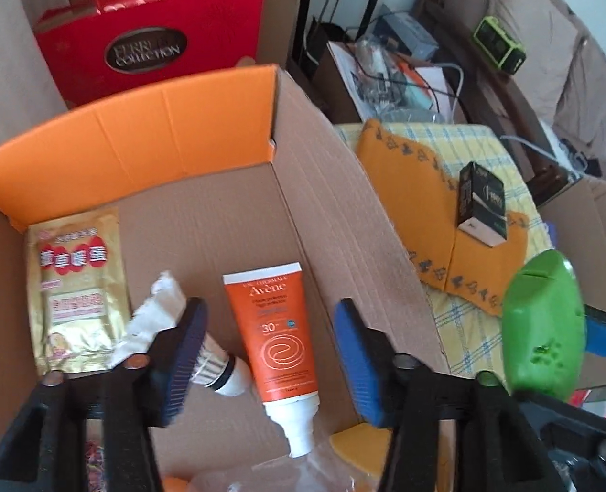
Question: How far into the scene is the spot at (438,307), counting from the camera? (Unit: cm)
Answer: 23.2 centimeters

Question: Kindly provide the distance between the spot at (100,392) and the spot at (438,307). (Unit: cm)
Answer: 24.3 centimeters

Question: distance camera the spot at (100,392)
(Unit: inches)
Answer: 2.4 inches

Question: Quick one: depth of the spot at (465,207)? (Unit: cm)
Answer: 24.6 centimeters

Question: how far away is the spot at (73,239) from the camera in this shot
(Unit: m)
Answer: 0.177 meters

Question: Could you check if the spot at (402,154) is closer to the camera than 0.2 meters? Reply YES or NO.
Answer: NO

